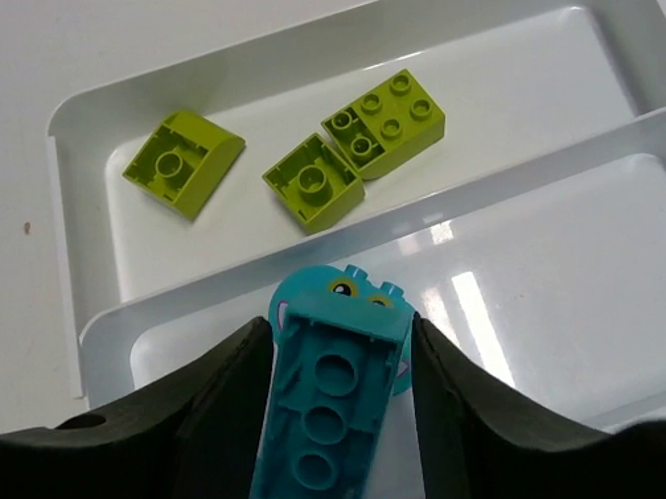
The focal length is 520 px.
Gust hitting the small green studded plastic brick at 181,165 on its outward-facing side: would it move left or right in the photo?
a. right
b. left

a

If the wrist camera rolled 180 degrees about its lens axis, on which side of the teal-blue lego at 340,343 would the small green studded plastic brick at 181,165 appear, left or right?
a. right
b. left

a

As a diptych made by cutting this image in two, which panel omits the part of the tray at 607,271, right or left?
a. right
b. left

b

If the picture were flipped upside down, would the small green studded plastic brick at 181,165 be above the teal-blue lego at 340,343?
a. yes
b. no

b

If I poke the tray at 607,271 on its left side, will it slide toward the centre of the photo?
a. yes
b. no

b

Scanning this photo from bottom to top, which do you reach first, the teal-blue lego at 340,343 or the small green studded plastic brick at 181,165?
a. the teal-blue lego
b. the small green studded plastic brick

a

